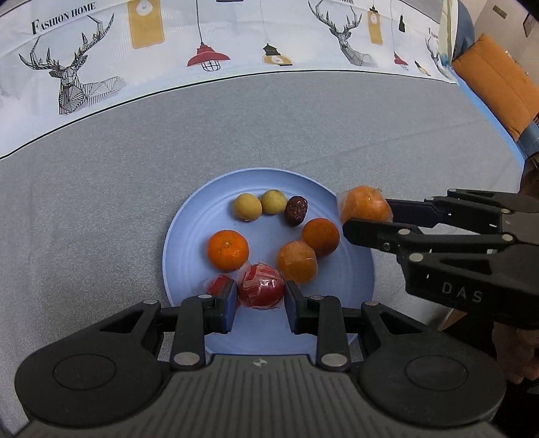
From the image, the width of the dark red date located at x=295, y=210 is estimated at 2.2 centimetres.
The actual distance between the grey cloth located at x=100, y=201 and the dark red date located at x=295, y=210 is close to 21.4 centimetres.
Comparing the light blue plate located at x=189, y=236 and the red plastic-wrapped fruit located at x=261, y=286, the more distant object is the light blue plate.
